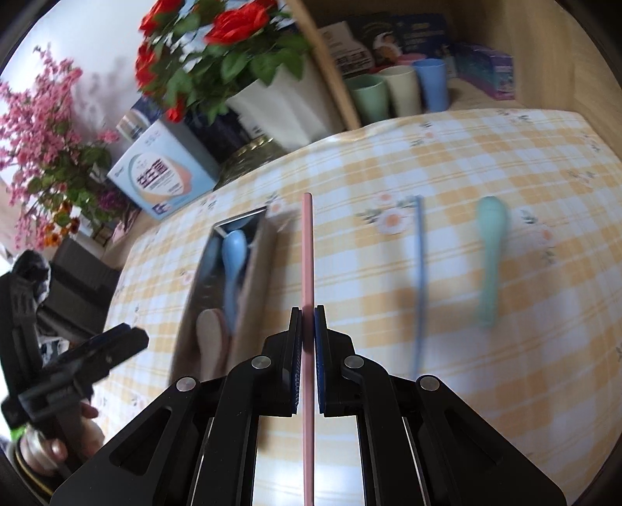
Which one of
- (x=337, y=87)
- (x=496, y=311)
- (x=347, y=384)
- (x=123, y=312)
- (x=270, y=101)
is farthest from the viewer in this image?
(x=123, y=312)

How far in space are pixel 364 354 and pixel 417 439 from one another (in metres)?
0.136

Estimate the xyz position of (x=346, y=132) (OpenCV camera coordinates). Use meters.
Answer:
(0.065, -0.207, 0.352)

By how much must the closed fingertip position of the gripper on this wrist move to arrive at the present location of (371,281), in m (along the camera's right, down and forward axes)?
(0.058, -0.015, 0.088)

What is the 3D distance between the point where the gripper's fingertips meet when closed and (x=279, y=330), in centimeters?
11.1

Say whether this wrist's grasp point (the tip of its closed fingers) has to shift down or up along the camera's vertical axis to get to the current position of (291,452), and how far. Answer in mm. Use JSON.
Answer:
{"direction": "down", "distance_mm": 129}

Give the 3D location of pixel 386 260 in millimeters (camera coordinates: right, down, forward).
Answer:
(76, 2, 221)

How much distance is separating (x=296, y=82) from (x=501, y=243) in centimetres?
34.1

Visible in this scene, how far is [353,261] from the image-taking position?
23.7 cm

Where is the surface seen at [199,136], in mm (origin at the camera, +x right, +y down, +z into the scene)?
(-283, -320, 527)

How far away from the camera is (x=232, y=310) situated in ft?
0.809

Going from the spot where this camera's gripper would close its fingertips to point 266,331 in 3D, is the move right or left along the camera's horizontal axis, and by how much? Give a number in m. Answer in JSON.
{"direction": "left", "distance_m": 0.043}

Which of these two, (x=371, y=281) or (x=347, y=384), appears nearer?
(x=347, y=384)

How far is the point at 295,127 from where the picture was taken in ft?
1.180

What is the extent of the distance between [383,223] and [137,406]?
439 mm

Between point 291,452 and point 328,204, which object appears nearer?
point 291,452

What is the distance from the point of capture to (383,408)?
0.180 feet

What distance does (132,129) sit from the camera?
478 millimetres

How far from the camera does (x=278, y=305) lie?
0.247 metres

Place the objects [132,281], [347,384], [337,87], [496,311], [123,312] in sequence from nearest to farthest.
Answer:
[347,384]
[496,311]
[337,87]
[123,312]
[132,281]

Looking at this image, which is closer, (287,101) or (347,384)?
(347,384)

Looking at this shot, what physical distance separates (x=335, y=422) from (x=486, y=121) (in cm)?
45.8

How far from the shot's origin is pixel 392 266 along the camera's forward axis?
8.47 inches

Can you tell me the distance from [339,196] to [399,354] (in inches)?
8.03

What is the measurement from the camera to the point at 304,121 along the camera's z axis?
0.350 meters

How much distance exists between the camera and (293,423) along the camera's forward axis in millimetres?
172

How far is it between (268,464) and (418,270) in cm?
22.5
